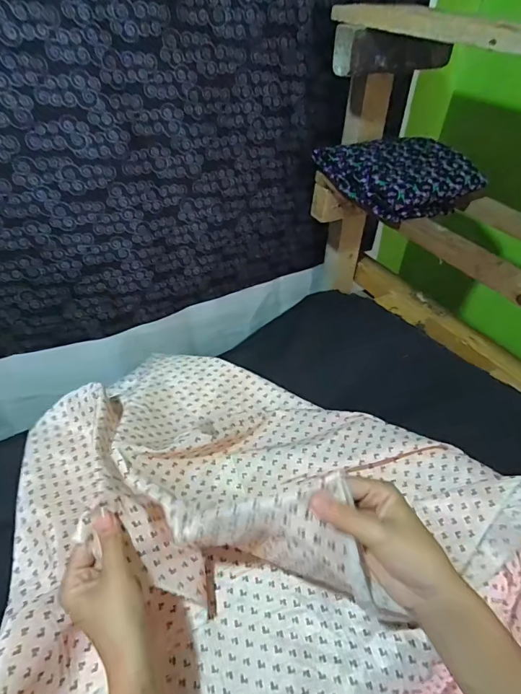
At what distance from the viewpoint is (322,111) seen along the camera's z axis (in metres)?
0.72

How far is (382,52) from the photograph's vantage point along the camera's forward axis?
565 mm

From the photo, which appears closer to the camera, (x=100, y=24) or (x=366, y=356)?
(x=100, y=24)

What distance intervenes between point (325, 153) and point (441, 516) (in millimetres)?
524

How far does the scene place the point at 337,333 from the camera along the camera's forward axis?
916mm

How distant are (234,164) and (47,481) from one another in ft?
1.77

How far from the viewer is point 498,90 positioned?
77.1 cm

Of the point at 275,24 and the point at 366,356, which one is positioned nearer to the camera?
the point at 275,24

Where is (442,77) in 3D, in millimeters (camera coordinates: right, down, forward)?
(358, -530, 822)

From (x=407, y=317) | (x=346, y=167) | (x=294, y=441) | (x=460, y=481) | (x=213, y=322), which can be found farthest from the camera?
(x=213, y=322)

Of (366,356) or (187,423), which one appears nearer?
(187,423)

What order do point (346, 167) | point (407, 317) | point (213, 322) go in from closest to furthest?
point (346, 167), point (407, 317), point (213, 322)

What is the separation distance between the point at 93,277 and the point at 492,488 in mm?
620

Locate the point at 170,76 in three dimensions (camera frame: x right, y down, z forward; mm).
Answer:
(-120, -361, 556)

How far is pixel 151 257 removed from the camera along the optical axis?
699mm

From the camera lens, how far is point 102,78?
51.4 cm

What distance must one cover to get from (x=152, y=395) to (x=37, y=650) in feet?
0.99

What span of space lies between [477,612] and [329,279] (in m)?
0.67

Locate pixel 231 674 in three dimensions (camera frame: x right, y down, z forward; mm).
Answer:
(-26, 294, 375)

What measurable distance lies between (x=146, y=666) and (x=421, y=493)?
33.6 cm

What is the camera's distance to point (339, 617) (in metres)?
0.41

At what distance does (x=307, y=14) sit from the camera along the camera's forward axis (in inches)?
23.65

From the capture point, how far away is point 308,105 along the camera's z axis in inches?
27.15
